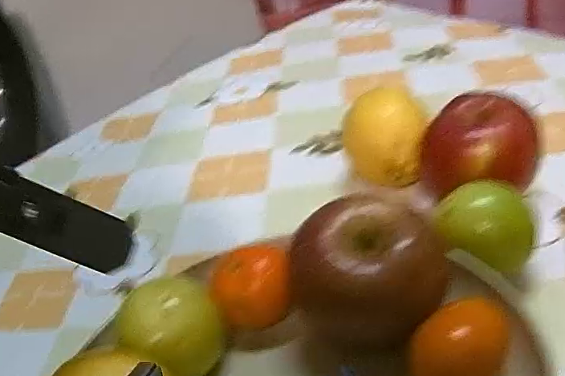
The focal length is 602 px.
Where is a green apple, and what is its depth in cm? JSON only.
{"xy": [169, 327], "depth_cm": 23.8}
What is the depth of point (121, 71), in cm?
134.1
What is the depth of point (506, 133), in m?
0.271
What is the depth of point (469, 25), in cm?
54.6
